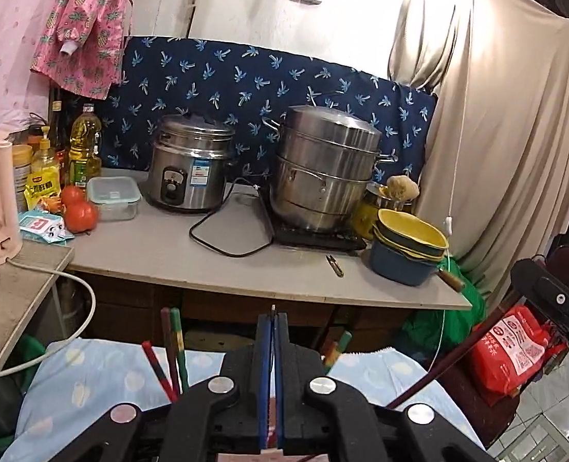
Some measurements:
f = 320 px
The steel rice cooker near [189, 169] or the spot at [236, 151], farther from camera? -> The spot at [236, 151] is deeper.
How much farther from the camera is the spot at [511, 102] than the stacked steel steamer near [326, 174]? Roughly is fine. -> 131mm farther.
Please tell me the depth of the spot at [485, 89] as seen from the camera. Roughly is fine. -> About 920mm from the camera.
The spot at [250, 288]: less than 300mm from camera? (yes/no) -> no
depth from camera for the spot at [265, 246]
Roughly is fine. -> It's 820mm away.
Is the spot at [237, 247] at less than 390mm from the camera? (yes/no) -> no
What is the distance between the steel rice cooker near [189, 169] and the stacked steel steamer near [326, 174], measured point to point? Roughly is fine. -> approx 363mm
